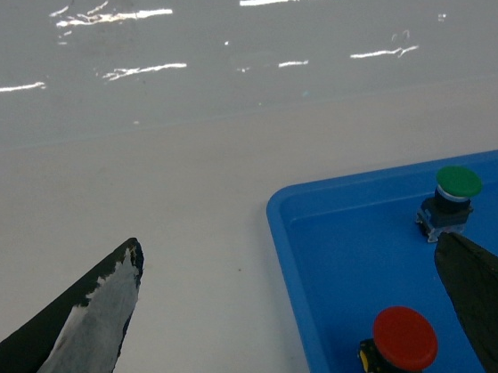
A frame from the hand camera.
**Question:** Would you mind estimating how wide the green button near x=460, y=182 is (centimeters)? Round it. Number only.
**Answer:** 4

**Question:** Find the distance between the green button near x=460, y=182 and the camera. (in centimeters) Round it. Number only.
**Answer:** 33

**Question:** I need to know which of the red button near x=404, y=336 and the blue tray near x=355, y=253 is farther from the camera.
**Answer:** blue tray

